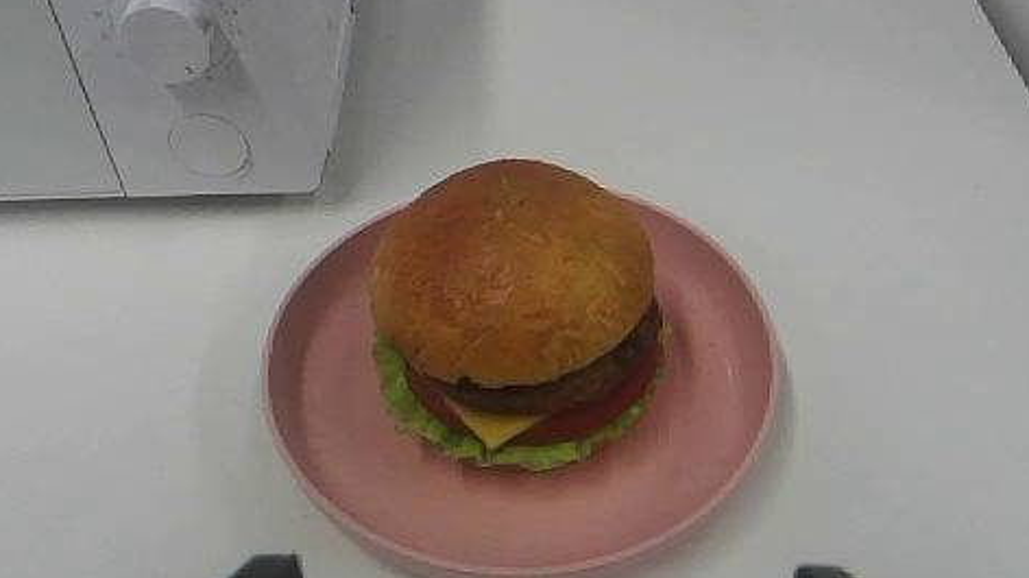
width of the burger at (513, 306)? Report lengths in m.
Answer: 0.109
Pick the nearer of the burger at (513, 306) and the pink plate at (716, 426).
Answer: burger
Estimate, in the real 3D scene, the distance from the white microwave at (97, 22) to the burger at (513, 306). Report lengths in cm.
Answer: 22.7
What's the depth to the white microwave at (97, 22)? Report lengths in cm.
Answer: 45.0
